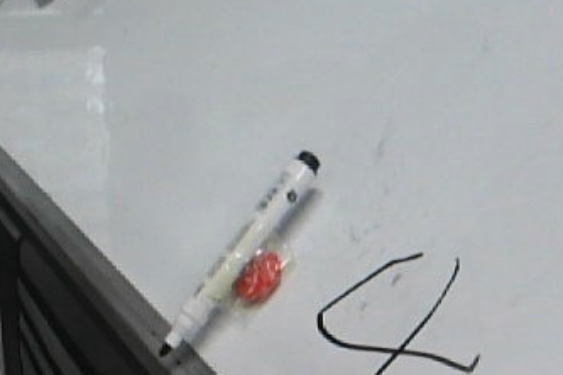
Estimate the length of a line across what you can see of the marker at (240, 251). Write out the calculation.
True size ≈ 13.4 cm
Edge pixels: (161, 355), (314, 157)
Size in pixels = √((314 - 161)² + (355 - 157)²) = 250 px
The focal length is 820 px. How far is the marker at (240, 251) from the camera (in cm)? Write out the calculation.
Distance = focal length × true size / size in pixels = 820 × 13.4 / 250 = 44.0 cm
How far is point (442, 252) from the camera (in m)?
0.38
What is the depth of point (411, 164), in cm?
41.8
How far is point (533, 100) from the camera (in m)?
0.39
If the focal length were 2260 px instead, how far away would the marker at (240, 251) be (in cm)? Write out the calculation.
Distance = focal length × true size / size in pixels = 2260 × 13.4 / 250 = 121.1 cm
